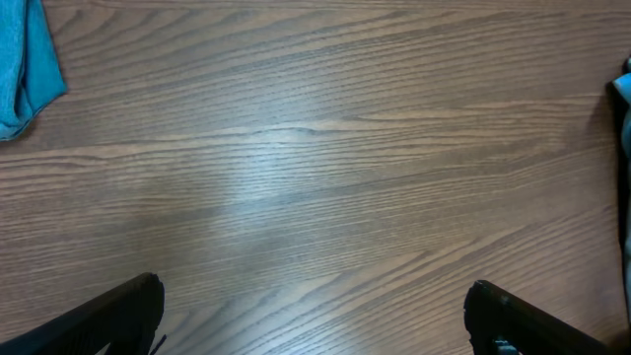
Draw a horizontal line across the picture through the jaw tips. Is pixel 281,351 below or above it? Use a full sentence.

Pixel 281,351 appears below the jaw tips in the picture.

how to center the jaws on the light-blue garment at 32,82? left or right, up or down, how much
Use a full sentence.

To point right at the light-blue garment at 32,82, I need to shift 9.0 inches to the left and 1.2 inches up.

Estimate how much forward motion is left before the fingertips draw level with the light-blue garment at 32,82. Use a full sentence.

Along the tool axis, the light-blue garment at 32,82 sits beyond the tool tip by 7.5 inches.

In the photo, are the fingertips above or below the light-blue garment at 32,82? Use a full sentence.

The fingertips appear below the light-blue garment at 32,82 in the photo.

